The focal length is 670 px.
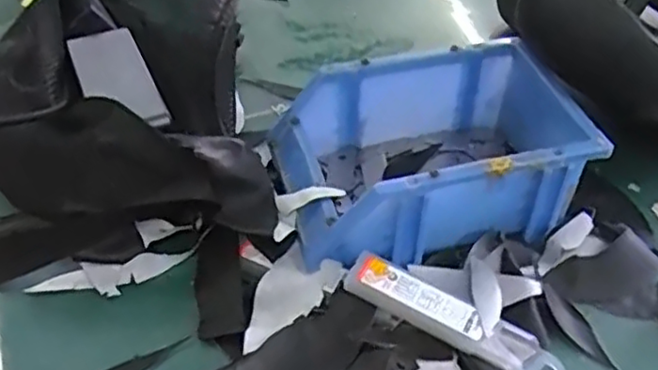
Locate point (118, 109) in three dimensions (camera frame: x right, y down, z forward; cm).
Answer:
(-13.0, -4.7, 41.6)

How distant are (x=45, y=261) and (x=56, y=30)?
7.68 inches

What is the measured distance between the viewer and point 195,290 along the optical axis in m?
0.403

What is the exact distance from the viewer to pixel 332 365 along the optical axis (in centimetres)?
36.4

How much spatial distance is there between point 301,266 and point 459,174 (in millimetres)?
106

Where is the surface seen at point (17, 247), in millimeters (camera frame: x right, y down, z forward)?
(-186, 37, 402)

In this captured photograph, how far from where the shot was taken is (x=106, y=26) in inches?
20.75

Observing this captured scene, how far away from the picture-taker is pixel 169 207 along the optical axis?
0.433 metres

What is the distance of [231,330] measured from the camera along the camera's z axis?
381 mm

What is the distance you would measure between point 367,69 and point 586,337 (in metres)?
0.211

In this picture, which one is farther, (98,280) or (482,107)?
(482,107)

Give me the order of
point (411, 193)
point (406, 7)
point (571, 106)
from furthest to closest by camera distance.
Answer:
point (406, 7), point (571, 106), point (411, 193)

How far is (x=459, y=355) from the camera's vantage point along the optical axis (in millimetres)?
369

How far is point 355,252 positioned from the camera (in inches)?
15.28

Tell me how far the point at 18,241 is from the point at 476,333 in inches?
10.69

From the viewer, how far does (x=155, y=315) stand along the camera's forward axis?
392mm

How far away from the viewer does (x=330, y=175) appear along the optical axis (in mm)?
467

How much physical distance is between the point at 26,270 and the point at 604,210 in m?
0.365

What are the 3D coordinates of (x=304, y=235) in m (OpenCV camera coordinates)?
(-0.015, 0.030, 0.399)

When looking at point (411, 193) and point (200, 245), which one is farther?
point (200, 245)

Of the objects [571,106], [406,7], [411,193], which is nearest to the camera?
[411,193]

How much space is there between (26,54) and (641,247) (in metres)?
0.463

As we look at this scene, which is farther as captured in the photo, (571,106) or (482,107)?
(482,107)
